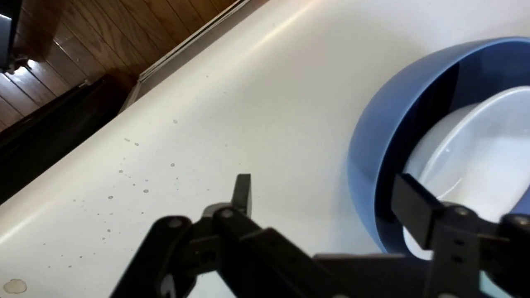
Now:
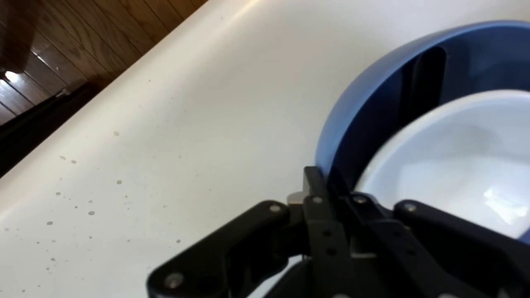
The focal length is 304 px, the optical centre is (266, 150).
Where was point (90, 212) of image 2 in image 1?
[145, 190]
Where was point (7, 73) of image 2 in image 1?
[29, 62]
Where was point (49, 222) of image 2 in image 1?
[110, 197]
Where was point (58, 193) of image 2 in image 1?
[120, 171]
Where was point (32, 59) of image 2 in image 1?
[54, 49]
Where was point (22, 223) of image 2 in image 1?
[88, 195]
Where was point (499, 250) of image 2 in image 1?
on the gripper
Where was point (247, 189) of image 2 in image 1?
[281, 179]
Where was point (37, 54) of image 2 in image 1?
[59, 45]
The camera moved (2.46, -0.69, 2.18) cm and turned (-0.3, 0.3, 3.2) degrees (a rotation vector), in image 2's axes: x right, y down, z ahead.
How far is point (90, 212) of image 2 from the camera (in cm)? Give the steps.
Match in image 1: (145, 190)
Lens distortion: small
Corrected for the turn = (145, 190) rotated by (0.3, -0.3, -3.2) degrees = (146, 195)
Parallax in x = 146 − 90 = 56 px
Pixels from centre = 146 − 266 = -120 px
Depth = (focal length × move right − pixels from centre × move ahead) ÷ parallax = (304 × 2.46 − (-120) × 2.18) ÷ 56 = (747.84 − (-261.6)) ÷ 56 = 1009.44 ÷ 56 = 18.0 cm
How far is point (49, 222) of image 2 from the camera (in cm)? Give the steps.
Match in image 1: (110, 197)
Lens distortion: small
Corrected for the turn = (110, 197) rotated by (0.3, -0.3, -3.2) degrees = (111, 204)
Parallax in x = 111 − 49 = 62 px
Pixels from centre = 111 − 266 = -155 px
Depth = (focal length × move right − pixels from centre × move ahead) ÷ parallax = (304 × 2.46 − (-155) × 2.18) ÷ 62 = (747.84 − (-337.9)) ÷ 62 = 1085.74 ÷ 62 = 17.5 cm
